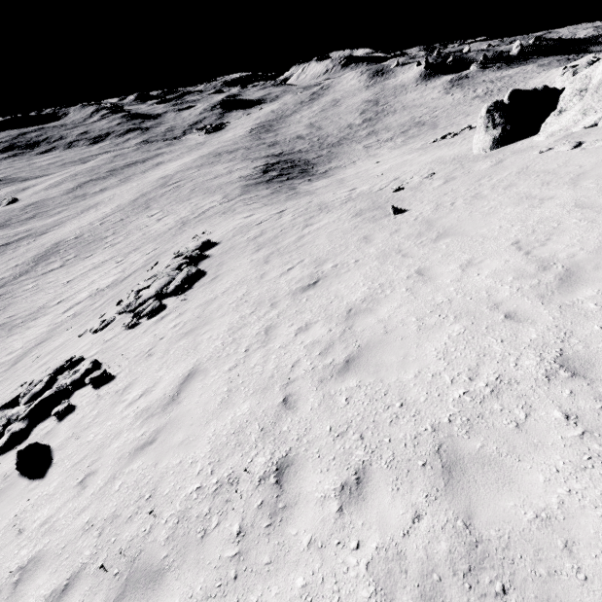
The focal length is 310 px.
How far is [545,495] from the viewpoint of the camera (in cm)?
310

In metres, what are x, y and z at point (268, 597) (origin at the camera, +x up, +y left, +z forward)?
(-3.07, 0.33, 3.19)

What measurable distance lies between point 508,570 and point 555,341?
3.24 meters

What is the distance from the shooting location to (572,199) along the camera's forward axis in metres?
8.21

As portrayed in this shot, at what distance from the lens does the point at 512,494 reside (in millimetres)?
3210

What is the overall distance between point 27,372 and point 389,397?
18.6m

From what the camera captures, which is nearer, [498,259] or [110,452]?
[110,452]

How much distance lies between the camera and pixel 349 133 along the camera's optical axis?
213 ft

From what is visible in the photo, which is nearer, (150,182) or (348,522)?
(348,522)

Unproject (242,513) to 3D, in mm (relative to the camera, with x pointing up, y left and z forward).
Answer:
(-2800, 768, 4062)

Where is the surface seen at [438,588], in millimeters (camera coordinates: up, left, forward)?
(-2620, -1247, 2798)

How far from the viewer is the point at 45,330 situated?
67.7ft

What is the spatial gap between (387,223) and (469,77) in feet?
313

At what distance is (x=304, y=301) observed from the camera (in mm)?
8899

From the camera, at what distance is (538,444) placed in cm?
351

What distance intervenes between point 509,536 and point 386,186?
64.3 ft

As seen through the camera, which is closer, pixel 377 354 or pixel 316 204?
pixel 377 354

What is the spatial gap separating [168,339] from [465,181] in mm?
13743

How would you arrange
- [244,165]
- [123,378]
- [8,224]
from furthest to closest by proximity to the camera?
[8,224] > [244,165] > [123,378]

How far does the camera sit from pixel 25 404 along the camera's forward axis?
404 inches

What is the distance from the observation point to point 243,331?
861cm

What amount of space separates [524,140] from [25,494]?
75.6ft

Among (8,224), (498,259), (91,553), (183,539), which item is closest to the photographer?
(183,539)
